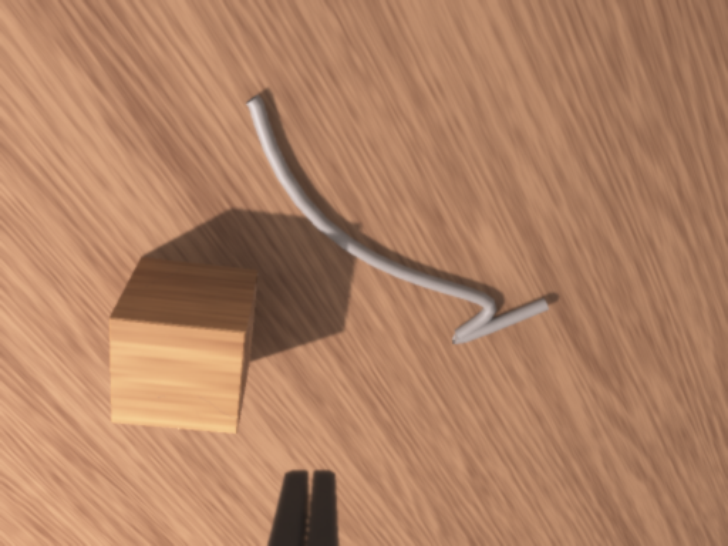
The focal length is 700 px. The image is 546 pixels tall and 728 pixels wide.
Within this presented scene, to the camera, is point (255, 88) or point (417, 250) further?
point (417, 250)

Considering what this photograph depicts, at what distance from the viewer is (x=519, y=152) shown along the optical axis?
26.8 centimetres

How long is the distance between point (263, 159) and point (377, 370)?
0.108m

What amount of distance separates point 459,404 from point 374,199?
11.0 cm

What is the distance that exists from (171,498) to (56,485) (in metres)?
0.055

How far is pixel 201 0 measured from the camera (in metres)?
0.237

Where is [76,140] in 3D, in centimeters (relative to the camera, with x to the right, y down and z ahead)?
(-10.6, -4.9, 25.8)

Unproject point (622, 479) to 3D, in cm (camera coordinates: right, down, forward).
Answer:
(13.0, 10.4, 35.2)

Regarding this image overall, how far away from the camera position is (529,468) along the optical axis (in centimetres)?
34.6

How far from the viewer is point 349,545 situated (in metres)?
0.367

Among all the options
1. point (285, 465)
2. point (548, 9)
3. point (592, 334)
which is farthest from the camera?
point (285, 465)

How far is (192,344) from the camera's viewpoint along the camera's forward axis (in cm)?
24.7

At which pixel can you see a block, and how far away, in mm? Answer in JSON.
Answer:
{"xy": [182, 346], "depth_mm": 248}

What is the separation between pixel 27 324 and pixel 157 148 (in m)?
0.100

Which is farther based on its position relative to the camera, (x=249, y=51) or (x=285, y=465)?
(x=285, y=465)

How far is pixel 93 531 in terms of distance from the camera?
354mm

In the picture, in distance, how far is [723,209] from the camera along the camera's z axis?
283 mm

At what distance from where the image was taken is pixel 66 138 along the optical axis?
0.847 feet
